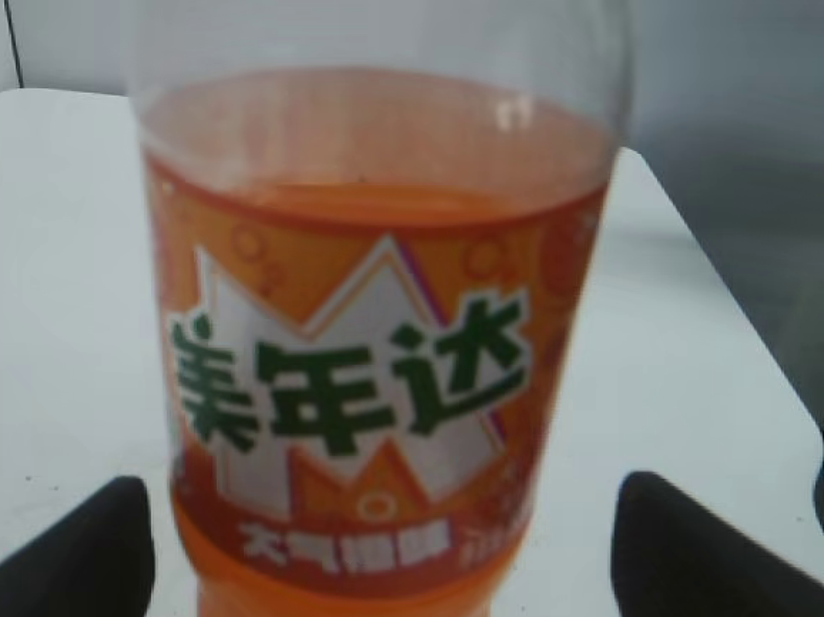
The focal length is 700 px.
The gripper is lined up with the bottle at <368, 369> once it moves 0.002 meters left and 0.045 meters up.
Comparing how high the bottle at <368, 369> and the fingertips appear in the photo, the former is higher.
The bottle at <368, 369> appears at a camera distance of 0.074 meters.
